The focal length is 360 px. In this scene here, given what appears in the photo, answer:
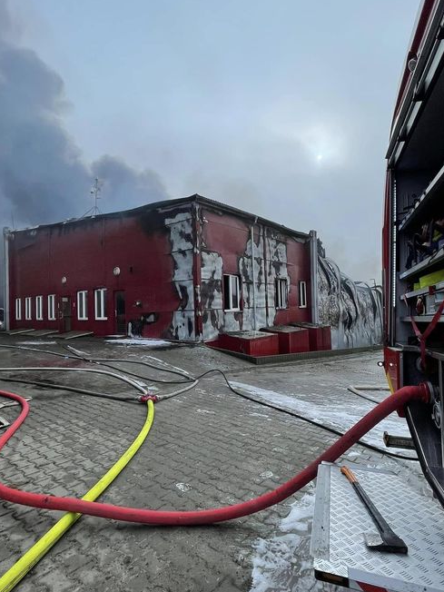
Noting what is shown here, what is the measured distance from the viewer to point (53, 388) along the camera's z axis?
743 centimetres

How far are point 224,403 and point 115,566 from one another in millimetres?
4435

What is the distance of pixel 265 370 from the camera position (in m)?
11.6

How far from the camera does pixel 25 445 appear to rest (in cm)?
418

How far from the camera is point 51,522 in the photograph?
263 cm

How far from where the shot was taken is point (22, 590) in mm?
1993

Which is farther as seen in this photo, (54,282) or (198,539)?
(54,282)

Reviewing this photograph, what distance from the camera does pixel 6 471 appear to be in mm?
3451

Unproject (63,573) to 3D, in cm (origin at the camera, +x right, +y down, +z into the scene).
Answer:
(-96, 167, 213)

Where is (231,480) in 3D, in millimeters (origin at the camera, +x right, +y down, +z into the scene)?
(87, 1723, 3360)

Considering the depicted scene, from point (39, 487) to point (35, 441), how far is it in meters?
1.33

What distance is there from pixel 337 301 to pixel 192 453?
22852 millimetres

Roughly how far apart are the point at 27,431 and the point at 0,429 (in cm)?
41

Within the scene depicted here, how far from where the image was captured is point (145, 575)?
6.97 ft

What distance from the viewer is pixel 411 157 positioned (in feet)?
11.2

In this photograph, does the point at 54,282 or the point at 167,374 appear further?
the point at 54,282

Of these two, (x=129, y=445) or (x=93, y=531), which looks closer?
(x=93, y=531)

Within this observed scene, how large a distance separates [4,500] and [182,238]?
13.8 metres

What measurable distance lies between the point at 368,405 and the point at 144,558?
5108 mm

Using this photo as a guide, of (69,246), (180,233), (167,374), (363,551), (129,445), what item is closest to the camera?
(363,551)

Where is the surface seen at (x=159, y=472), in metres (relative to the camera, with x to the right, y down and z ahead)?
(-0.62, 1.73, 3.50)

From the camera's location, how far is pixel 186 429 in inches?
195

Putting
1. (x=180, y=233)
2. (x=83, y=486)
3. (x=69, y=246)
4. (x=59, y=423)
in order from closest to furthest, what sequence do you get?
(x=83, y=486)
(x=59, y=423)
(x=180, y=233)
(x=69, y=246)
